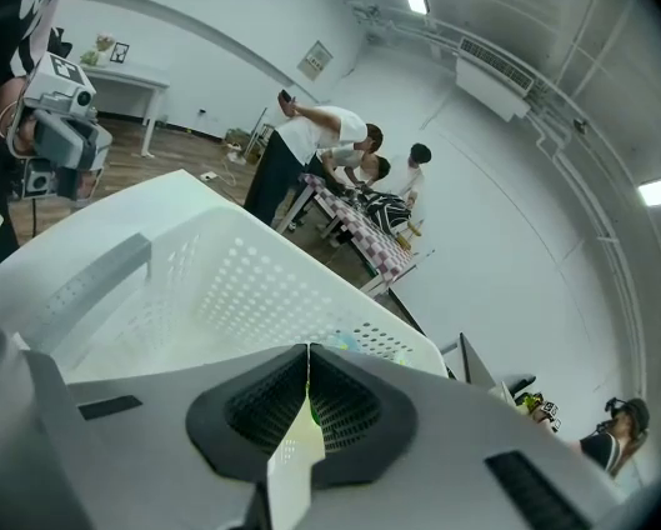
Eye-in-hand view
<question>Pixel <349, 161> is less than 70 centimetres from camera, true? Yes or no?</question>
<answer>no</answer>
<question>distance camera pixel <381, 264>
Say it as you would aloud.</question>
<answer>one hundred twenty-seven centimetres</answer>
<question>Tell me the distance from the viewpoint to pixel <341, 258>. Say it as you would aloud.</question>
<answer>two hundred seventy-three centimetres</answer>
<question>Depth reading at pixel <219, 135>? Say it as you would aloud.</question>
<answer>two hundred twenty-eight centimetres</answer>
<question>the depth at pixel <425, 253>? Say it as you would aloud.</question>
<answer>two hundred fifty-three centimetres</answer>
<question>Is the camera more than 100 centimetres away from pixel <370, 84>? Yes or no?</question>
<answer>yes</answer>
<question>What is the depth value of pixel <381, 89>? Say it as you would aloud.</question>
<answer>two hundred twenty-six centimetres</answer>
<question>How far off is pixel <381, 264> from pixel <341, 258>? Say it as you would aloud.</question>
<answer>one hundred forty-seven centimetres</answer>
